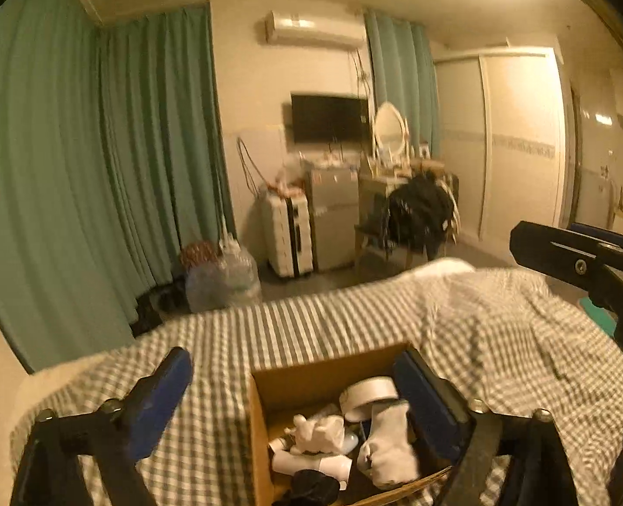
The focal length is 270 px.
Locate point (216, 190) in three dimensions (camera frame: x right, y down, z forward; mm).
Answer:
(-785, -531, 2101)

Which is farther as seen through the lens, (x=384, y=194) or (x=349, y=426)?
(x=384, y=194)

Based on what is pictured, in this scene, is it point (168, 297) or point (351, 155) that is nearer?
point (168, 297)

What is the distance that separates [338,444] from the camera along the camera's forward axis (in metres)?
0.265

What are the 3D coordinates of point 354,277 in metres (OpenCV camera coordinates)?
(0.331, 0.184, 2.039)

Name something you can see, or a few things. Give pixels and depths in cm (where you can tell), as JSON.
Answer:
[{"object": "open cardboard box", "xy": [260, 418]}, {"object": "checked bed cover", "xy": [304, 326], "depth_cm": 49.9}, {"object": "suitcase", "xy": [286, 230], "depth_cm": 187.9}, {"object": "small fridge", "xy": [331, 218], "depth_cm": 202.1}]

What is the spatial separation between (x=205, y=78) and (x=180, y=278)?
172.5 cm

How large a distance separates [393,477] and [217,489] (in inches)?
8.39

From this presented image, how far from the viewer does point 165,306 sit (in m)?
1.805

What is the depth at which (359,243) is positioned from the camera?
1809mm

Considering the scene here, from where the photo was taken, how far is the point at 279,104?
1.966 meters

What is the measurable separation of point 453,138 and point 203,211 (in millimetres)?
2638

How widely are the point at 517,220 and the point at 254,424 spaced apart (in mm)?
2654

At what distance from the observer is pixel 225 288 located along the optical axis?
5.284ft

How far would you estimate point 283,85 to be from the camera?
1.919 meters

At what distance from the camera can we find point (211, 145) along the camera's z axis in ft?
6.389

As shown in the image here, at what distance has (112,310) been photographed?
1.204m

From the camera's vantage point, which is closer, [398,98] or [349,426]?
[349,426]
